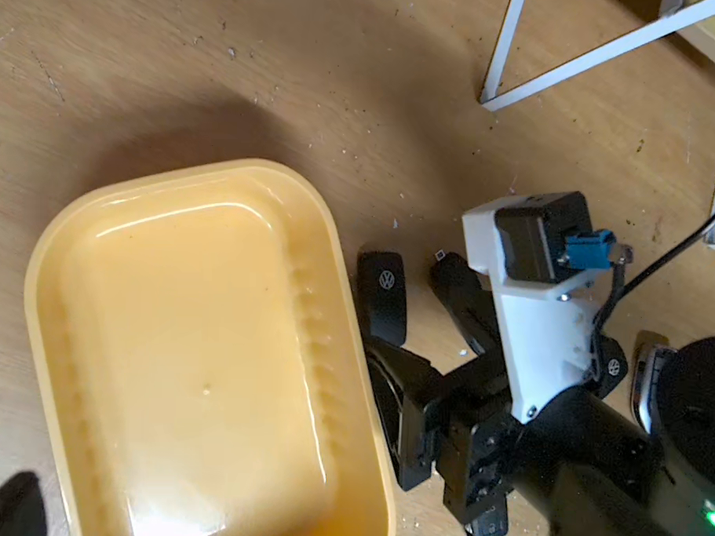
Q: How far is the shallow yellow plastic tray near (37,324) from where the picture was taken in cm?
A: 24.7 centimetres
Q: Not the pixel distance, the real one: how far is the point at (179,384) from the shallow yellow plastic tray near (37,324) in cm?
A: 10.8 centimetres
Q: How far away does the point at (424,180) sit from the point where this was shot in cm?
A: 41.9 centimetres
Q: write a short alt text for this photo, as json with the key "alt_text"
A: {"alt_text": "a black robot arm beside an empty yellow plastic tray on a wooden surface, with black car keys lying around"}
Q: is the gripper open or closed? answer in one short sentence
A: the gripper looks open, with its fingers spread apart.
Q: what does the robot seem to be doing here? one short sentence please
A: it seems to be picking up car keys, probably to put them in the yellow tray.
